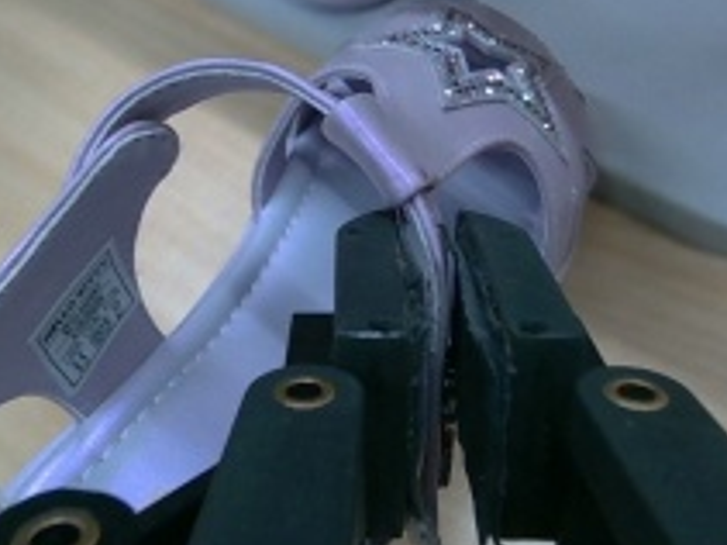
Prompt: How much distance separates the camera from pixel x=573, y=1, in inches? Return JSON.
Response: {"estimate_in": 9.6}

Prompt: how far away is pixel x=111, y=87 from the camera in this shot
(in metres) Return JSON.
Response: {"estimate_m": 0.264}

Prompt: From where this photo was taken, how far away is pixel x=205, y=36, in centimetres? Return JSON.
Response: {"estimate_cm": 27.2}

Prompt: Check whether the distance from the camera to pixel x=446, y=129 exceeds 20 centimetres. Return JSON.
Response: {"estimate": false}

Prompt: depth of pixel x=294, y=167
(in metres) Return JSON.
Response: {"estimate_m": 0.150}

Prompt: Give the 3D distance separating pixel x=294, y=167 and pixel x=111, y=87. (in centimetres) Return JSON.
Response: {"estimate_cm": 14.4}

